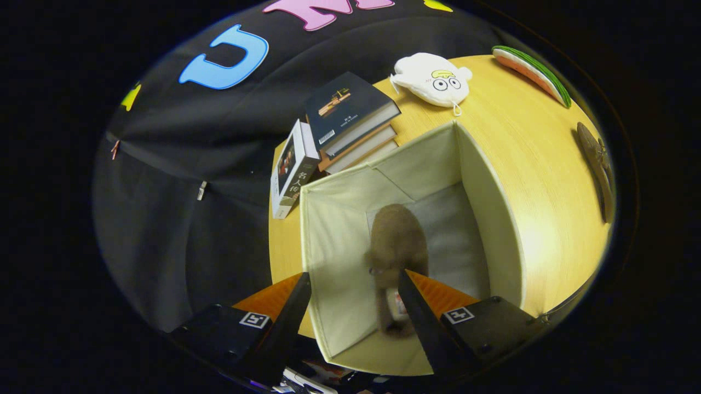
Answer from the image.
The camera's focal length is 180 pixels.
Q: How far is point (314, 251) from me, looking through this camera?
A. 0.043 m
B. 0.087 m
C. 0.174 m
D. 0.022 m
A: C. 0.174 m
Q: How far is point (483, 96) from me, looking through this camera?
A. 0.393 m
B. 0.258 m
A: B. 0.258 m
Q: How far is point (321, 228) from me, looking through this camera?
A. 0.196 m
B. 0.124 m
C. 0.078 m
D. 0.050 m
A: A. 0.196 m
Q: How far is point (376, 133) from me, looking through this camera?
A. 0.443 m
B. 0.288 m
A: B. 0.288 m
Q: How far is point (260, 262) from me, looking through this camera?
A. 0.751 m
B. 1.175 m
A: A. 0.751 m
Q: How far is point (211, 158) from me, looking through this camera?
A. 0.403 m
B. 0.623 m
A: B. 0.623 m
